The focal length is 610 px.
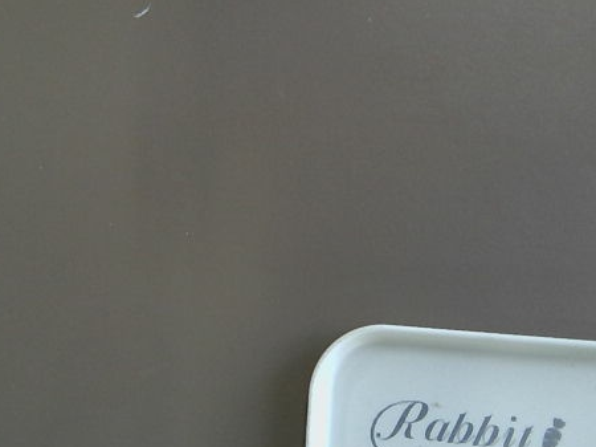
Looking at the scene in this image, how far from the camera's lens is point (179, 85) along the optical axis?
0.33 m

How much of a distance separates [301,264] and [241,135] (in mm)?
75

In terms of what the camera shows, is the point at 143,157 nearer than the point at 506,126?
No

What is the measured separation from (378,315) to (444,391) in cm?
4.7

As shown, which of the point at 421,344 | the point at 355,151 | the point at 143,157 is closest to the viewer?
the point at 421,344

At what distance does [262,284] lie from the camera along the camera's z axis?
31.3 cm

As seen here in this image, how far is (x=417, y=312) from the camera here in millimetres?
298

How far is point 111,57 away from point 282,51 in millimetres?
97

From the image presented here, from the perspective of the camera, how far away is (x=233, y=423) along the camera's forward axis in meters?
0.31

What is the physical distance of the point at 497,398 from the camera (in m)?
0.28

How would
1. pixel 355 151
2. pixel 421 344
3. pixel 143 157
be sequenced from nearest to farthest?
1. pixel 421 344
2. pixel 355 151
3. pixel 143 157

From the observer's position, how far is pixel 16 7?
0.36 meters

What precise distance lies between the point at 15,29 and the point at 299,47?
16.8cm

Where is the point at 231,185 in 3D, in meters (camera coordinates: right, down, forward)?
(-0.035, -0.020, 0.322)

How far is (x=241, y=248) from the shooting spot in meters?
0.32

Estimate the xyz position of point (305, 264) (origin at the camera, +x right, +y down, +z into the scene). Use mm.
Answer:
(4, 21, 310)

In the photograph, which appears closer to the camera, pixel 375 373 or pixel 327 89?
pixel 375 373

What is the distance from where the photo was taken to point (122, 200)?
0.33 metres

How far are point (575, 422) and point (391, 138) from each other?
15.8 centimetres

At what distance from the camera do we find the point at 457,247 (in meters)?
0.30

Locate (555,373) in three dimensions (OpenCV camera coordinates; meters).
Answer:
(0.119, 0.069, 0.281)

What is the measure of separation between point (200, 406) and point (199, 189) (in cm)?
11.3

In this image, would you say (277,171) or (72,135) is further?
(72,135)
